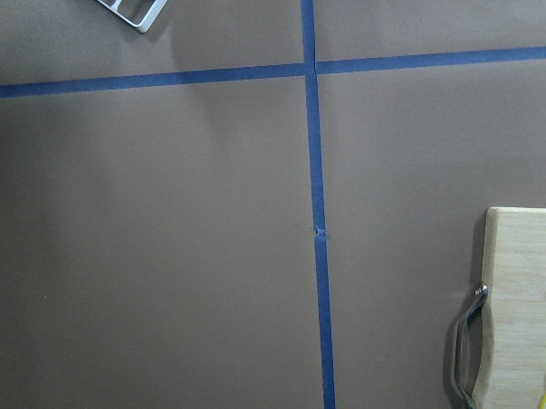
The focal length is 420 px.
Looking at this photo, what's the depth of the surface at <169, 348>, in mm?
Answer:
~369 millimeters
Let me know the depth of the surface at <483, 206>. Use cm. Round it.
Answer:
~35 centimeters
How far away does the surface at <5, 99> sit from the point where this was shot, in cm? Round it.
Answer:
~36 centimeters
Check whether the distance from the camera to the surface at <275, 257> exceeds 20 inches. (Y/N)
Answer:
N
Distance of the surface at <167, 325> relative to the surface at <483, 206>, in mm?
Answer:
~289 millimeters
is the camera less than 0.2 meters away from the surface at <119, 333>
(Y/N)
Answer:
N
